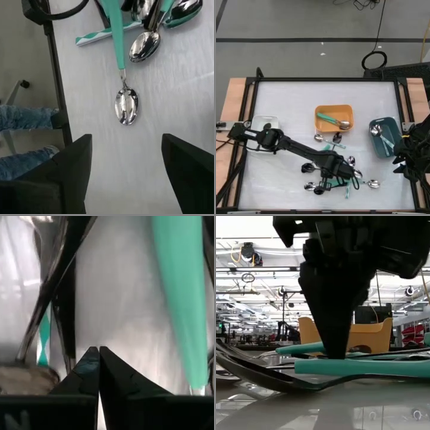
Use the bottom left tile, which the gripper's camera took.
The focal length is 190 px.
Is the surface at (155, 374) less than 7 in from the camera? Yes
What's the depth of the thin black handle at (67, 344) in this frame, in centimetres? Around 10.6 cm
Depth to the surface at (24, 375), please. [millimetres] Around 96 mm
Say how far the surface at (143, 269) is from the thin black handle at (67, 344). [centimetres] Around 5.7 cm
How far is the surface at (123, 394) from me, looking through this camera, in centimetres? Around 6.2 cm
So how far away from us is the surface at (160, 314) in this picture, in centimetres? Around 11.4 cm
